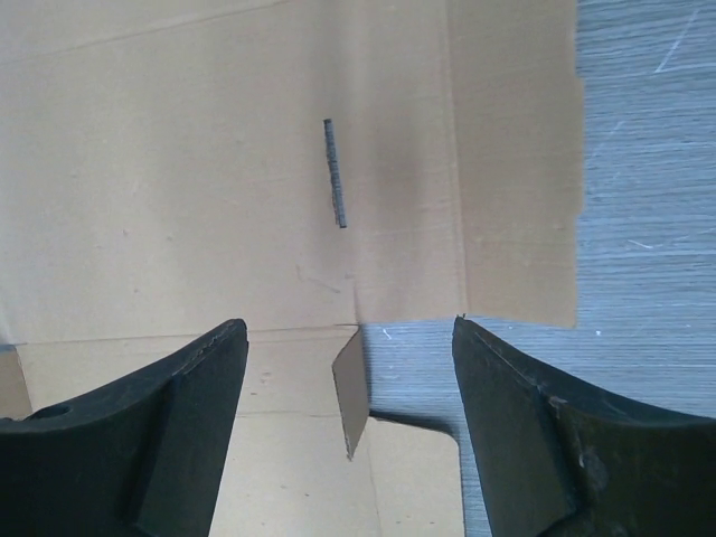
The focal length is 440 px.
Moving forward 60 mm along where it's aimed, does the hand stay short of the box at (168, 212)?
yes
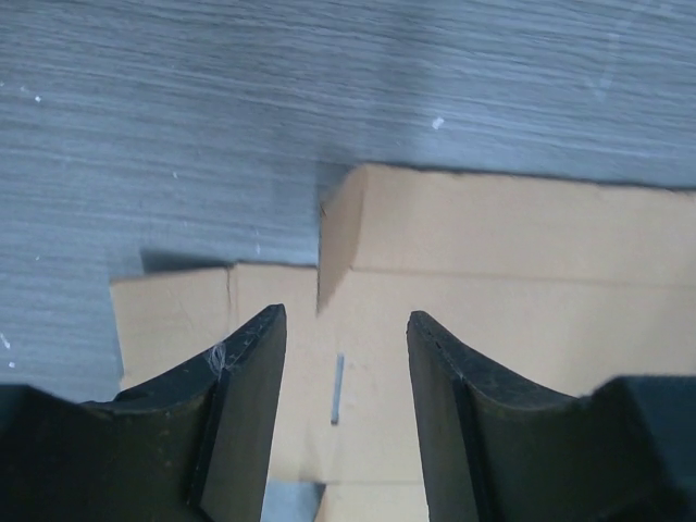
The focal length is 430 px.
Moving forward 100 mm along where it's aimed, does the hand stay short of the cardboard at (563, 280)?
no
